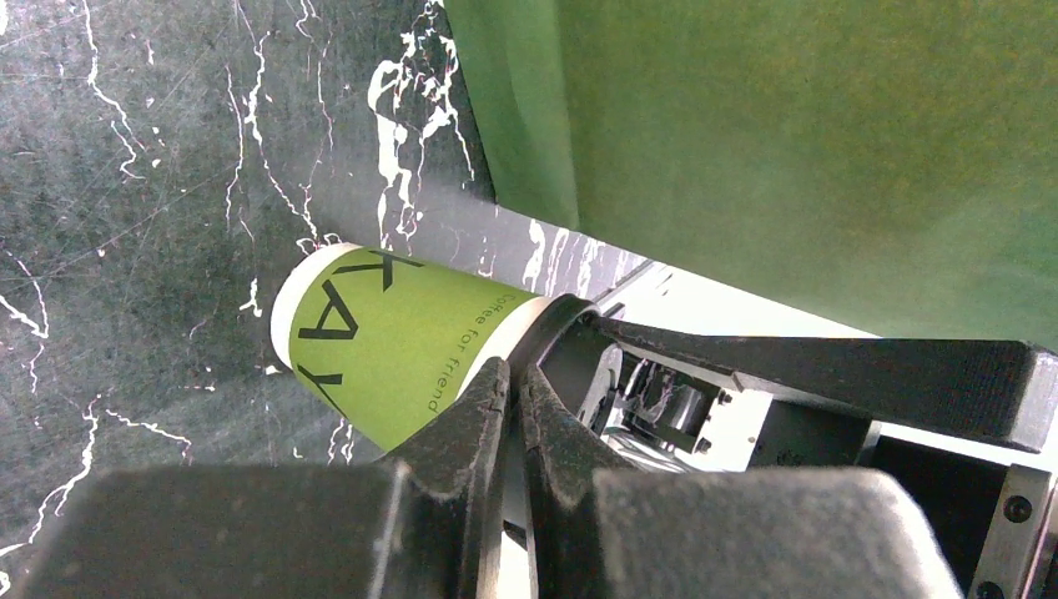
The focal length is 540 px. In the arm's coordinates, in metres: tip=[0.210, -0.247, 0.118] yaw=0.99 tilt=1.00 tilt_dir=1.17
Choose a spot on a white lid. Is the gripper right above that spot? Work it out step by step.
White lid: at (313, 265)
Spot straight below the gripper: (260, 243)
Error right in the image ≈ 0.014 m
Error up in the image ≈ -0.016 m
Image right, in the arm's axes = (cos(yaw), sin(yaw)) = (cos(0.99), sin(0.99)) = (0.549, 0.836)
Image up, in the arm's axes = (-sin(yaw), cos(yaw)) = (-0.836, 0.549)
Move = error right × image right + error up × image up = 0.014 × (0.549, 0.836) + (-0.016) × (-0.836, 0.549) = (0.021, 0.003) m
Target = tip + move = (0.210, -0.247) + (0.021, 0.003) = (0.231, -0.244) m
Length of the move = √(0.021² + 0.003²) = 0.021 m
Lined up (within 0.02 m)? 0.021 ≥ 0.02, so no
